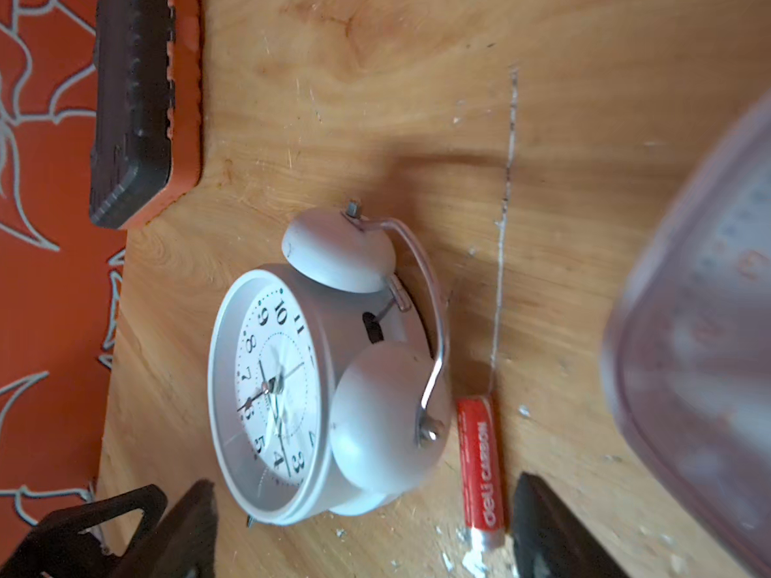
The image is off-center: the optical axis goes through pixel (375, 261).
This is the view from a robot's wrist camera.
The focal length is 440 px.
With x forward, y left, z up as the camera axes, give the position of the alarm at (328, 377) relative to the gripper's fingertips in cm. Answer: (6.2, 1.5, 0.9)
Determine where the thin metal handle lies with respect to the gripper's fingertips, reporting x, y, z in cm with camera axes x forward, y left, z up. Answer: (5.1, -1.9, -0.4)
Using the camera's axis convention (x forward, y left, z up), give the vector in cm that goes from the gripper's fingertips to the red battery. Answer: (6.3, -3.8, -0.7)
